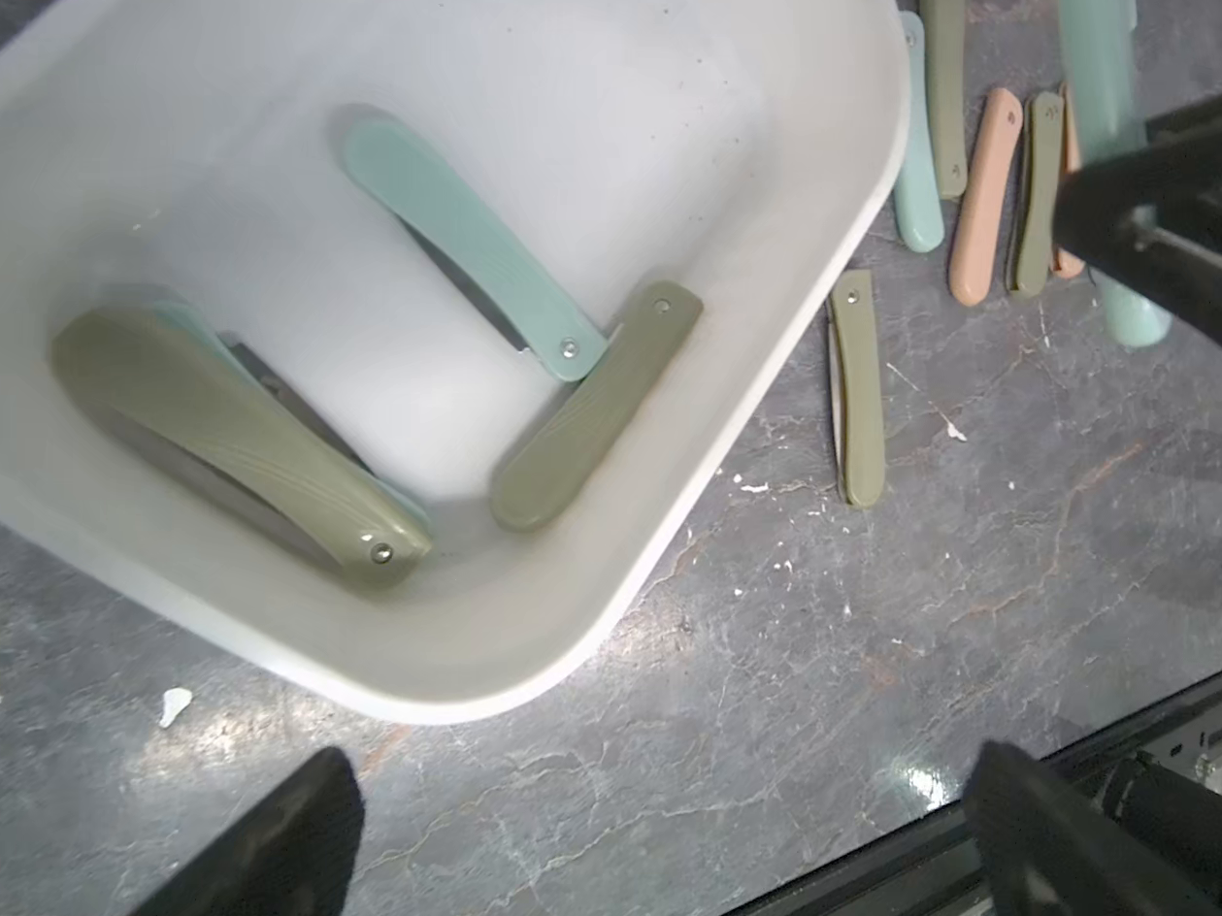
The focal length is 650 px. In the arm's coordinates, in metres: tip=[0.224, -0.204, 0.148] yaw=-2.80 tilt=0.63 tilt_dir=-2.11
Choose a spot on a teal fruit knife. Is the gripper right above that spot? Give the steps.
Teal fruit knife: pixel (1092, 18)
Spot straight below the gripper: (456, 538)
Error right in the image: about 0.094 m
Error up in the image: about 0.118 m
Image right, in the arm's axes = (cos(yaw), sin(yaw)) = (cos(-2.80), sin(-2.80)) = (-0.942, -0.335)
Image up, in the arm's axes = (-sin(yaw), cos(yaw)) = (0.335, -0.942)
Move = error right * image right + error up * image up = 0.094 * (-0.942, -0.335) + 0.118 * (0.335, -0.942) = (-0.049, -0.143) m
New position = tip + move = (0.224, -0.204) + (-0.049, -0.143) = (0.175, -0.347) m
Distance to move = sqrt((-0.049)^2 + (-0.143)^2) = 0.151 m
Lined up (within 0.02 m)? 0.151 >= 0.02, so no
